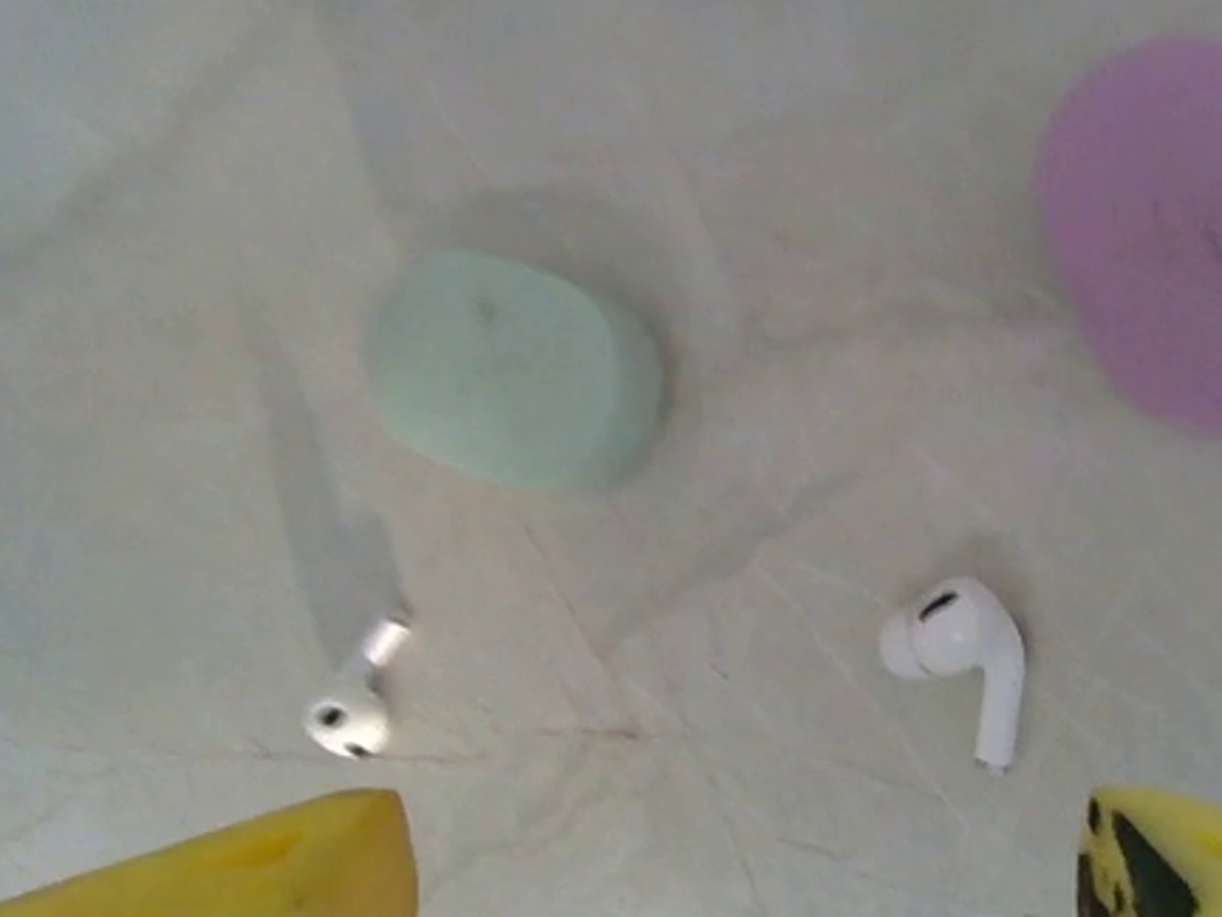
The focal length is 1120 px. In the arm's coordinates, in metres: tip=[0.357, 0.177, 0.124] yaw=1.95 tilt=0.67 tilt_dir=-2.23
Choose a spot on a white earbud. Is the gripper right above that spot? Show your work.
White earbud: pixel (954, 629)
Spot straight below the gripper: (971, 694)
Gap right in the image ≈ -0.001 m
Gap up in the image ≈ 0.012 m
Image right, in the arm's axes = (cos(yaw), sin(yaw)) = (cos(1.95), sin(1.95)) = (-0.370, 0.929)
Image up, in the arm's axes = (-sin(yaw), cos(yaw)) = (-0.929, -0.370)
Move = gap right · image right + gap up · image up = -0.001 · (-0.370, 0.929) + 0.012 · (-0.929, -0.370) = (-0.011, -0.005) m
Target = tip + move = (0.357, 0.177) + (-0.011, -0.005) = (0.346, 0.172) m
Length of the move = √((-0.011)² + (-0.005)²) = 0.012 m
Lined up (within 0.02 m)? 0.012 < 0.02, so yes
